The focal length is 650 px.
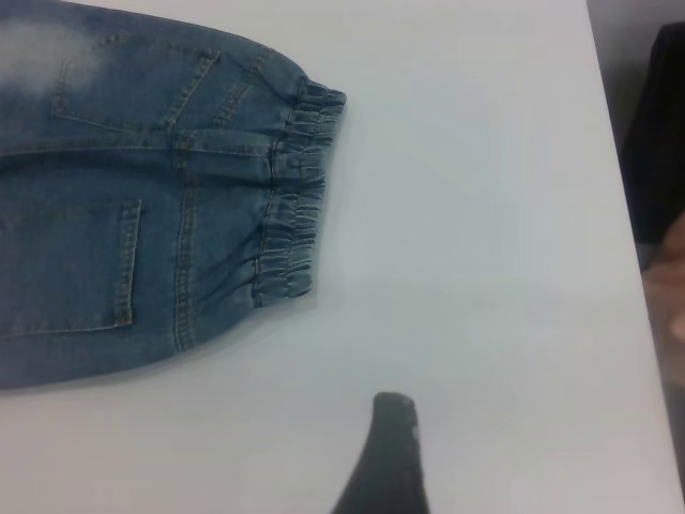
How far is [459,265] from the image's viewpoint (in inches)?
18.76

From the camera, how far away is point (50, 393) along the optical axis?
0.43m

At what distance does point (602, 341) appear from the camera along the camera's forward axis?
1.446 ft

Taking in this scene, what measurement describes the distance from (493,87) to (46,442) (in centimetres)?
44.8

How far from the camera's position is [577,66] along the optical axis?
588mm

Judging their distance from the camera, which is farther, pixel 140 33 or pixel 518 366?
pixel 140 33

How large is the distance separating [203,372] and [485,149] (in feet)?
0.94

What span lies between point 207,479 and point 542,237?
29.1 centimetres

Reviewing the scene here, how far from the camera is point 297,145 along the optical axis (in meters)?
0.53

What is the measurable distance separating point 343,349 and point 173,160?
0.21 m

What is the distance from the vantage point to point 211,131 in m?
0.53

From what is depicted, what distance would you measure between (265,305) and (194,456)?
0.11 meters

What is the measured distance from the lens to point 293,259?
18.25 inches

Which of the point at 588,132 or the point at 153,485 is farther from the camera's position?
the point at 588,132

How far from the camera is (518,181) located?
1.698ft

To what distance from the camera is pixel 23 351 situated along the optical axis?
1.423 feet

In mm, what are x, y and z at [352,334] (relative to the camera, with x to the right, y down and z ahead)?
(11, 50, 447)

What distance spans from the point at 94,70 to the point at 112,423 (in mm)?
313

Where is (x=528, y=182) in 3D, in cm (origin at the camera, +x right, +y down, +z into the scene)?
(15.1, -6.3, 51.7)

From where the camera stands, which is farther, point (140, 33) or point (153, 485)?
point (140, 33)

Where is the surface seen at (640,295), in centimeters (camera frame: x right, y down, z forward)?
(21.3, 2.3, 46.0)
